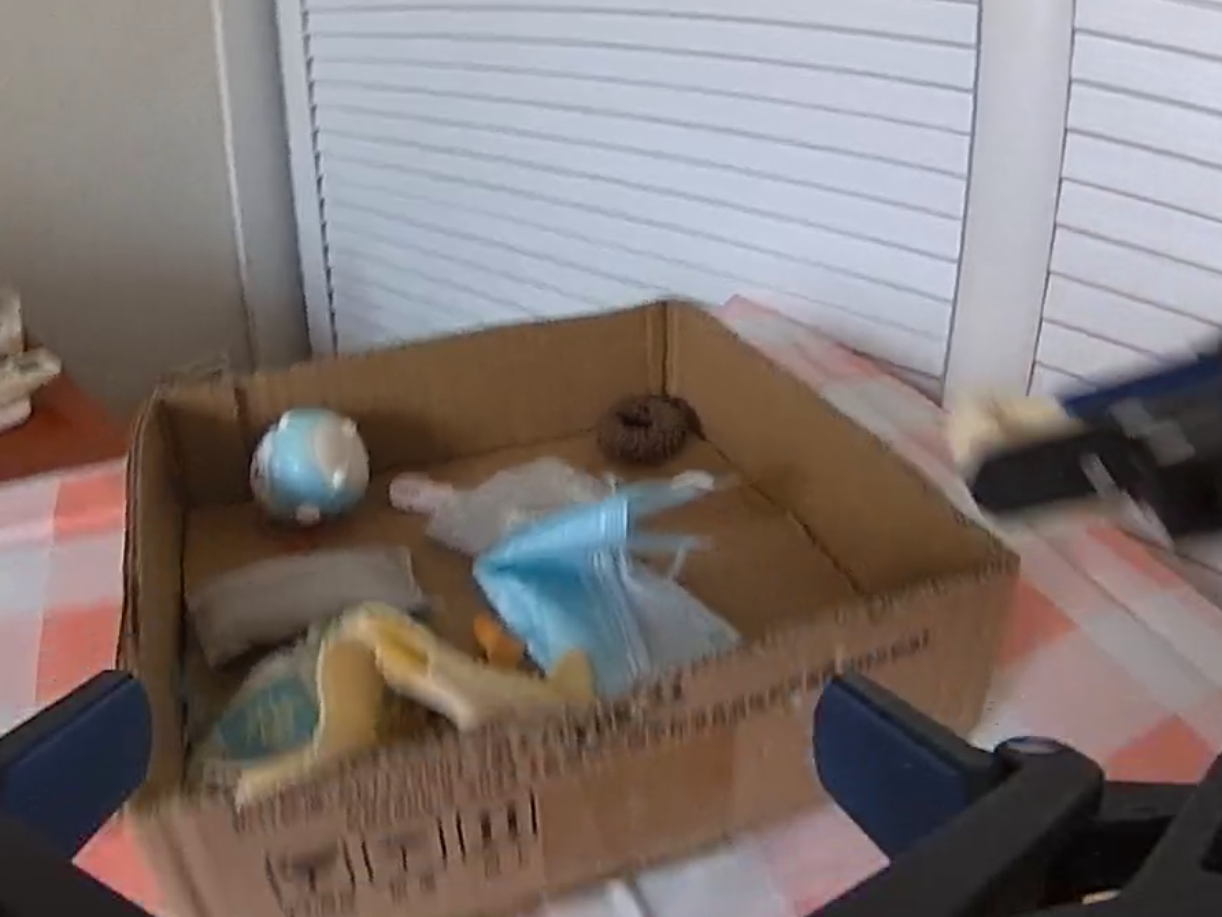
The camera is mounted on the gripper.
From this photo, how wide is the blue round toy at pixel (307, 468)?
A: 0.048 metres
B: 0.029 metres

A

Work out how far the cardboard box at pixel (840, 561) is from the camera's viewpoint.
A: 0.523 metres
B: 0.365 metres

B

